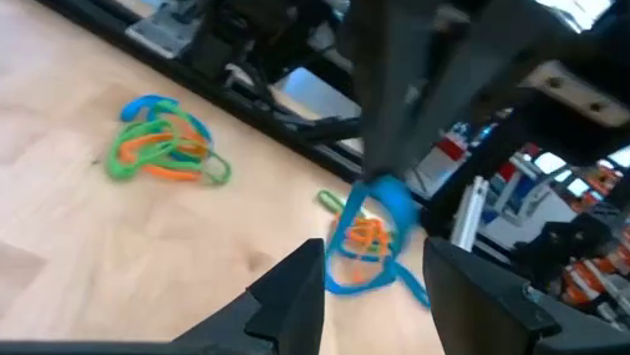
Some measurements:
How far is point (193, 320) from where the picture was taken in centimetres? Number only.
23.5
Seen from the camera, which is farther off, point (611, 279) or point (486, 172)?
point (611, 279)
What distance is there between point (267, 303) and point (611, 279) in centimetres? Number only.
375.7
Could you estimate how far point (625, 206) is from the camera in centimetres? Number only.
67.0
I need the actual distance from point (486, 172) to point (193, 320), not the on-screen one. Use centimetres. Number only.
42.8
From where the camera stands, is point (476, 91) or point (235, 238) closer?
point (476, 91)
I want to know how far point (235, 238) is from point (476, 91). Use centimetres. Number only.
22.9
